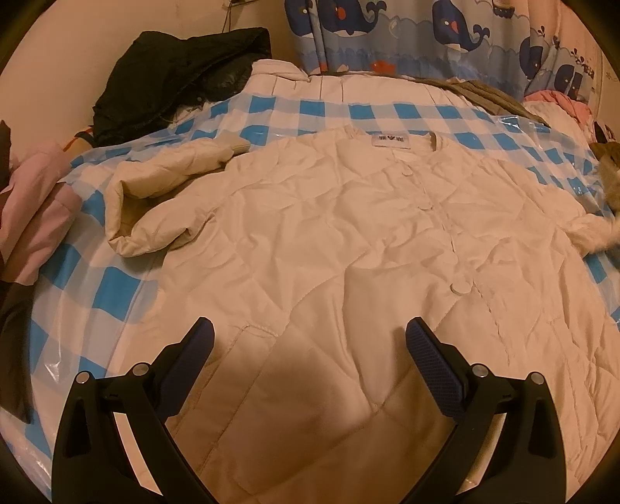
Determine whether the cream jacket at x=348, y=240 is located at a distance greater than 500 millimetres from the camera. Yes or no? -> no
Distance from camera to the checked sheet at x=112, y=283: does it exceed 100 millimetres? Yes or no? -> yes
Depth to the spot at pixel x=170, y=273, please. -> 189 millimetres
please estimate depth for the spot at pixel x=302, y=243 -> 196 millimetres
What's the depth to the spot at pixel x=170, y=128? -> 478 millimetres
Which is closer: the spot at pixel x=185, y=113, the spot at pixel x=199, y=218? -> the spot at pixel x=199, y=218
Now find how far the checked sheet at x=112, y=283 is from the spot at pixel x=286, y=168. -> 256 millimetres
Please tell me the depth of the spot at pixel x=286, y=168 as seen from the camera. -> 293 millimetres
